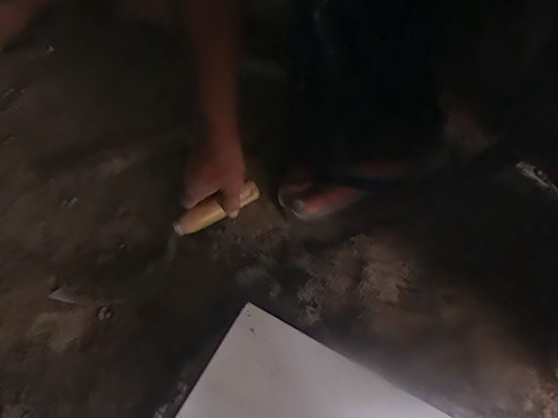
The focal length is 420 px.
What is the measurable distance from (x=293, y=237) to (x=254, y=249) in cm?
5.7

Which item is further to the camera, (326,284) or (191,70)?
(191,70)

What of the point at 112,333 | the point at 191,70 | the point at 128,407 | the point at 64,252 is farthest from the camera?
the point at 191,70

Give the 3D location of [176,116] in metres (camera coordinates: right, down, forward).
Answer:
(-0.175, -0.158, 0.719)

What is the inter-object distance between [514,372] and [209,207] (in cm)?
42.4

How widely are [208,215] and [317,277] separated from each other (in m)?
0.166

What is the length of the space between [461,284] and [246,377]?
0.296m

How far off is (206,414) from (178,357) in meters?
0.076

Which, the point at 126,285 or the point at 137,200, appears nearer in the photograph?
the point at 126,285

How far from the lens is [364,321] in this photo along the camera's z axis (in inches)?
20.69

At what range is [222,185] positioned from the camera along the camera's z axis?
52.3 cm

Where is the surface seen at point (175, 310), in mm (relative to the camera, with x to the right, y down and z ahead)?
(-130, 128, 526)

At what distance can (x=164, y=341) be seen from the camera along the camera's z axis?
0.499 metres

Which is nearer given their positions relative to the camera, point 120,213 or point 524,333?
point 524,333

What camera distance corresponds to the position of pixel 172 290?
1.787 ft

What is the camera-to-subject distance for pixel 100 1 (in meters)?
0.794

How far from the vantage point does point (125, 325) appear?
1.722ft

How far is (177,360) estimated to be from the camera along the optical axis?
479 mm

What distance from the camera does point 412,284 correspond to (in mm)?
554

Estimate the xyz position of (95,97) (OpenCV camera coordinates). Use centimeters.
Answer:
(-38.1, -23.2, 87.1)

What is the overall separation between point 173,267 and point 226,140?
0.190 m

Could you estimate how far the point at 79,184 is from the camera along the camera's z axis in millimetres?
632

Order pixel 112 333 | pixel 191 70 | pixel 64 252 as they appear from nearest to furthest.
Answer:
1. pixel 112 333
2. pixel 64 252
3. pixel 191 70
